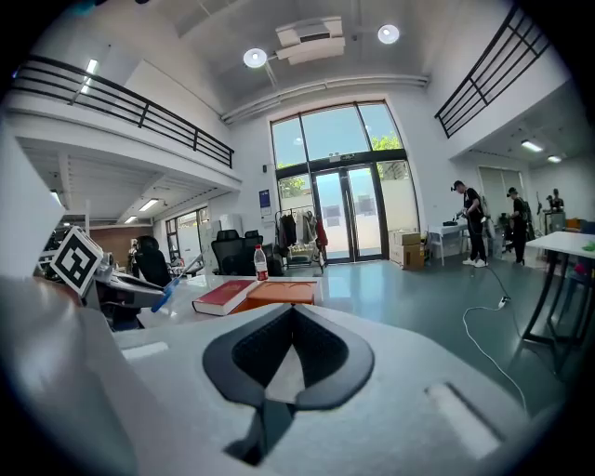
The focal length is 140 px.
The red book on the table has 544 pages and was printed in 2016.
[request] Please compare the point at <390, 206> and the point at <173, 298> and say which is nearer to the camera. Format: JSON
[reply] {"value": "point at <173, 298>"}
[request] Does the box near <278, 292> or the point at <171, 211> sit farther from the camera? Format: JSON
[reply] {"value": "point at <171, 211>"}
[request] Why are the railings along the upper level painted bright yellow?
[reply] The railings along the upper level are not yellow; they are black.
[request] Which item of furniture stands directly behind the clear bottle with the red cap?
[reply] A black office chair.
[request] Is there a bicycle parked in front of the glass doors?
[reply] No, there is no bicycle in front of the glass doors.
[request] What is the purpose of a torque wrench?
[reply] A torque wrench is used to tighten a fastener to a specified torque.
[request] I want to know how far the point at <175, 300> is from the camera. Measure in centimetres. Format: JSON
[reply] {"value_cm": 56}
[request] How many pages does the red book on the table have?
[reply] The red book on the table has 544 pages.
